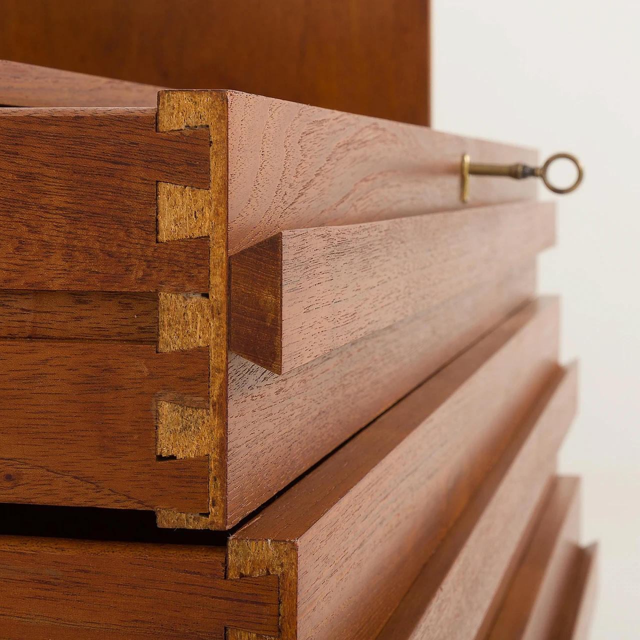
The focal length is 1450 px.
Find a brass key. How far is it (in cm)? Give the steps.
Pixel: (518, 172)
Edge pixels: (461, 173), (583, 172)
Size in the image = √((583 − 461)² + (173 − 172)²) = 122 px
Physical size ≈ 6.0 cm
Distance from the camera = focal length × physical size ÷ size in the image = 1450 × 6.0 ÷ 122 = 71.3 cm
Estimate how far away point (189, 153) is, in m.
0.42
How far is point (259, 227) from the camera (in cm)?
43.9
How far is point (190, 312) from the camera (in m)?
0.42
